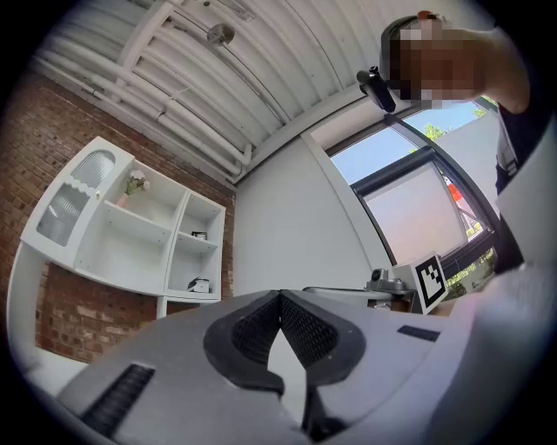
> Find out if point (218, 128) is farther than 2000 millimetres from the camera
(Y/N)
N.
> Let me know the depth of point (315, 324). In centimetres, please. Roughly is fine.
I'd say 6 centimetres.
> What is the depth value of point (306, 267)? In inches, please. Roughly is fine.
Its depth is about 32 inches.
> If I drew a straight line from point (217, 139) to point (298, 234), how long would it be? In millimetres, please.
About 1224 millimetres, straight-line.
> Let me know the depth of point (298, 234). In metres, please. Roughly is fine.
0.94 metres or so.
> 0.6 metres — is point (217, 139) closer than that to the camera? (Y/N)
N.
